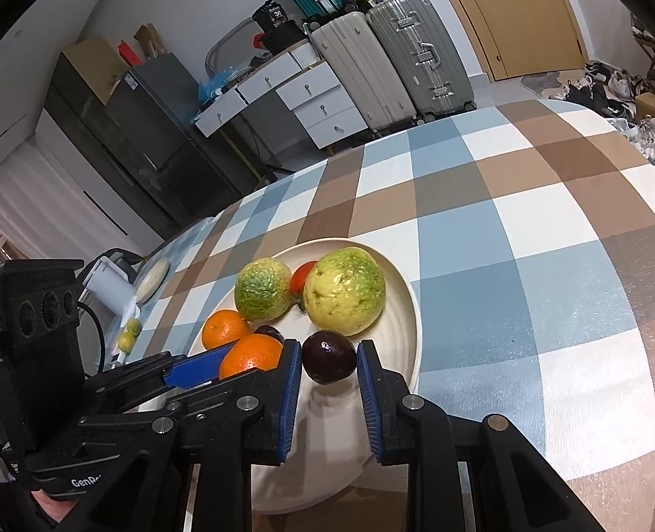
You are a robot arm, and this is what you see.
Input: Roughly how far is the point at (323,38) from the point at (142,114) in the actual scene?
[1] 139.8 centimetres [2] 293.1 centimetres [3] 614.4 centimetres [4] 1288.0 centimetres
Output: [1]
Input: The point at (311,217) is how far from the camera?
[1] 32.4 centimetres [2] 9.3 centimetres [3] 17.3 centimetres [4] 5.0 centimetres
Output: [1]
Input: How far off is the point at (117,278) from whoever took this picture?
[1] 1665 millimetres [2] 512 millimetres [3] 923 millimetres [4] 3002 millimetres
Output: [3]
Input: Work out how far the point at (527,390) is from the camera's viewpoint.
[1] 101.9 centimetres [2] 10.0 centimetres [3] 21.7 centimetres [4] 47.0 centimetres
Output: [2]
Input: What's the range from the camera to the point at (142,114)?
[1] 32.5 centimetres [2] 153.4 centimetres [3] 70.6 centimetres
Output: [2]
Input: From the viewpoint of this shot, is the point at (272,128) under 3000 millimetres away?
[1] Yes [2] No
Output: [1]
